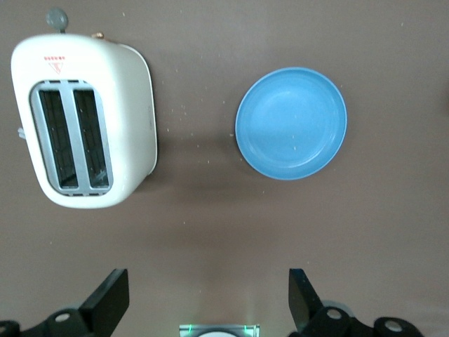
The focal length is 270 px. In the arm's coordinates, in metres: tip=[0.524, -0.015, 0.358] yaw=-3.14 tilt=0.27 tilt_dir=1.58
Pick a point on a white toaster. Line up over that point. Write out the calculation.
White toaster: at (83, 89)
Going straight down, the gripper lands at: (220, 136)
Offset right in the picture ≈ -0.161 m
Offset up in the picture ≈ 0.098 m
Picture right, in the arm's axes = (cos(yaw), sin(yaw)) = (cos(-3.14), sin(-3.14)) = (-1.000, -0.002)
Picture up, in the arm's axes = (-sin(yaw), cos(yaw)) = (0.002, -1.000)
Move = offset right * picture right + offset up * picture up = -0.161 * (-1.000, -0.002) + 0.098 * (0.002, -1.000) = (0.161, -0.098) m
Target = tip + move = (0.524, -0.015) + (0.161, -0.098) = (0.685, -0.113) m
Length of the move = sqrt(0.161^2 + (-0.098)^2) = 0.188 m
Lined up to begin with (within 0.02 m)? 0.188 >= 0.02, so no
